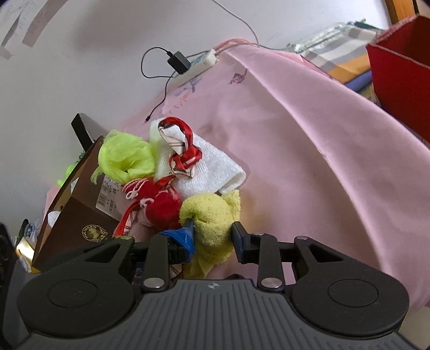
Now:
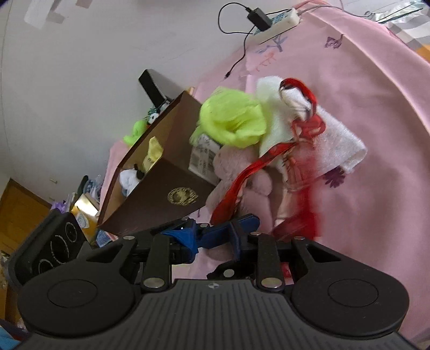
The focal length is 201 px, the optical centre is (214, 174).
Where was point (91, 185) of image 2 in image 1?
[31, 229]
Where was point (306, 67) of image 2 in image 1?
[208, 105]
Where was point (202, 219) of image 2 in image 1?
hidden
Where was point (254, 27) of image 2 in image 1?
[174, 70]
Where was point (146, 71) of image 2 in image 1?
[78, 115]
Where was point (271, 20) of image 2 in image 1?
[191, 63]
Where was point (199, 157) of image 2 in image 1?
[106, 197]
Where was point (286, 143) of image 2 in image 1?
[165, 177]
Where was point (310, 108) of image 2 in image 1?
[185, 142]
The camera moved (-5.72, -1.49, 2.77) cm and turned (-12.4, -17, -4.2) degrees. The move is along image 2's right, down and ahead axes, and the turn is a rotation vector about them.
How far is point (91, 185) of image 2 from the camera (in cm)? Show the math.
Match in image 1: (31, 229)
Lens distortion: too large to triangulate
Depth by eye ≈ 100.0 cm
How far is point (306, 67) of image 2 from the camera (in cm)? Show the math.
Match in image 1: (208, 105)
Lens distortion: too large to triangulate
Depth by eye ≈ 28.8 cm
